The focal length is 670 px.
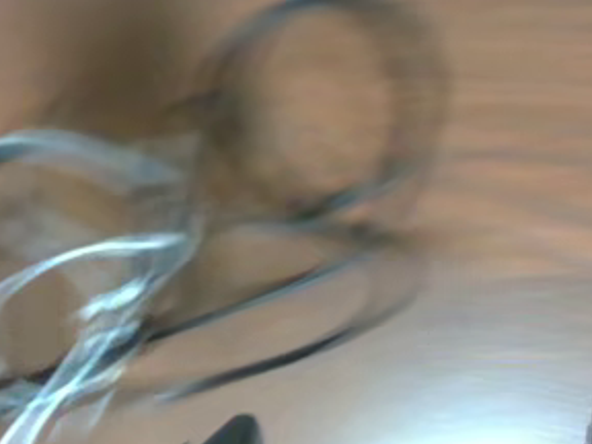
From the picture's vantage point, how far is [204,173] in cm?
41.5

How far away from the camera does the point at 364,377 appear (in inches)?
13.61

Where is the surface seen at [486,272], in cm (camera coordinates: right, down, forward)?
(9.3, 2.5, 31.5)

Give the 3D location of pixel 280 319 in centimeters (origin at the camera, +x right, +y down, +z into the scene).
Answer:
(-0.7, 5.4, 37.7)

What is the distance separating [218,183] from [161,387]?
5.02 inches

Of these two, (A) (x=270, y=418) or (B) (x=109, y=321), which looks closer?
(A) (x=270, y=418)

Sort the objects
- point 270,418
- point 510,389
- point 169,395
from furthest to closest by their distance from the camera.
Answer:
point 169,395
point 270,418
point 510,389

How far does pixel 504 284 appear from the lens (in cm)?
30.9

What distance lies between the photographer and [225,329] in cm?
39.7

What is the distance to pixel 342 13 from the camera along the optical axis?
373 millimetres

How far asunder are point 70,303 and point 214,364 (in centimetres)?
12.4

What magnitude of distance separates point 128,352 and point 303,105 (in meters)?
0.19

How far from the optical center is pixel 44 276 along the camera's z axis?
18.98 inches

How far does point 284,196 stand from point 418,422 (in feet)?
0.47

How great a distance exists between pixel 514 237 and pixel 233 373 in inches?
7.09

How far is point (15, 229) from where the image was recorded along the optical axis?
502mm

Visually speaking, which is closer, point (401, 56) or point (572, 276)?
point (572, 276)

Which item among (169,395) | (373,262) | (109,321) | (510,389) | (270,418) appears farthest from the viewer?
(109,321)

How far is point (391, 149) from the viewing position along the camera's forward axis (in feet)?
1.15

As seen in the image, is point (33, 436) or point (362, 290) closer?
point (362, 290)

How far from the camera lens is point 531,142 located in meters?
0.31

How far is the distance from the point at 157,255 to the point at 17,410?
0.16m

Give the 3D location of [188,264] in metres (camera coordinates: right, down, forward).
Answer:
(-0.062, 0.025, 0.416)
